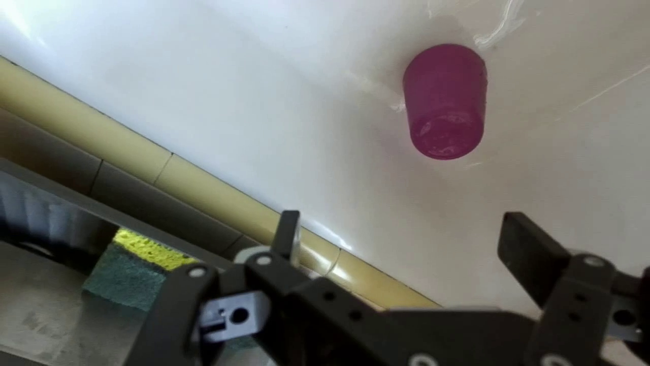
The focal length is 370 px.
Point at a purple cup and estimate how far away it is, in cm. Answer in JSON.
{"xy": [447, 102], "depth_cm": 28.8}
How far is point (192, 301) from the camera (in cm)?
9.5
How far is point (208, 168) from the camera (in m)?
0.27
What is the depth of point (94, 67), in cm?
24.4
